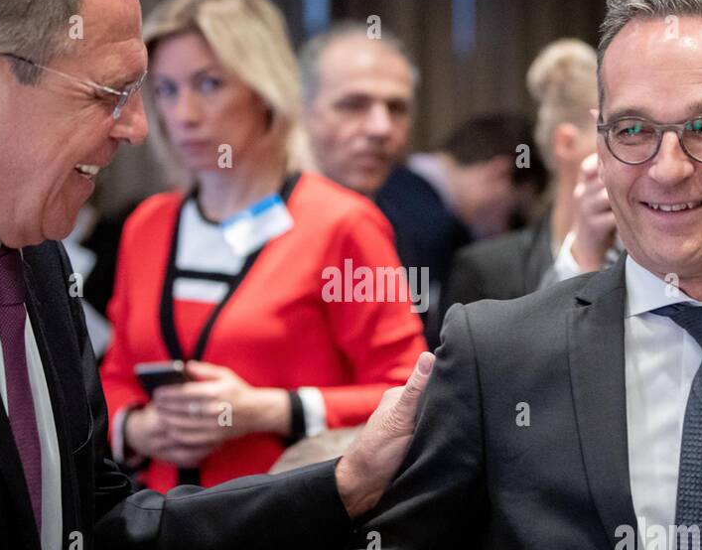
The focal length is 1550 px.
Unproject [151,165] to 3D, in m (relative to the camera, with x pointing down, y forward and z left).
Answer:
(-0.49, 6.89, 0.88)

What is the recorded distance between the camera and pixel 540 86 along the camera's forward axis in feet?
10.3

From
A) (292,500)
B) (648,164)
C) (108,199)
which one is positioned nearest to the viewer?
(648,164)

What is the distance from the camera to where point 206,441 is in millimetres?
2593

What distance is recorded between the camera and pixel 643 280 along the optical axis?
5.75ft

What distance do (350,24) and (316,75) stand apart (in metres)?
0.31

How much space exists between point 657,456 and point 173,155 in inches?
65.8

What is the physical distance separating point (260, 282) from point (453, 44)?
14.4 feet

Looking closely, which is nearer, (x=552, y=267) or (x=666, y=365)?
(x=666, y=365)

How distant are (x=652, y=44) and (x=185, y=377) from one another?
1.18m

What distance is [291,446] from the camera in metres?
2.55

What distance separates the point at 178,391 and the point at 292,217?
16.7 inches

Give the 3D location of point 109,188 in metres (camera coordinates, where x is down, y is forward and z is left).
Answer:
(-0.38, 6.88, 1.07)

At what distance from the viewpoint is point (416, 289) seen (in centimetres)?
347

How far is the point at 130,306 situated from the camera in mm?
2876

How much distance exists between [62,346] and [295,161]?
118 cm

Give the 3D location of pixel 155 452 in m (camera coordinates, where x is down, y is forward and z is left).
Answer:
(0.30, 2.64, 0.33)

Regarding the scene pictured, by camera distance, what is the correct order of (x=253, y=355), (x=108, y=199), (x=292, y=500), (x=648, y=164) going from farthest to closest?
(x=108, y=199), (x=253, y=355), (x=292, y=500), (x=648, y=164)

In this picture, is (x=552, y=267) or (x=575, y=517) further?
(x=552, y=267)

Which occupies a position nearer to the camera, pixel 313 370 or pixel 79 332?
pixel 79 332

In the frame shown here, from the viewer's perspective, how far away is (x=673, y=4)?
170 cm

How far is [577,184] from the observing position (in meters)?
2.35

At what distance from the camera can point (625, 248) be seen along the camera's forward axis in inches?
71.8
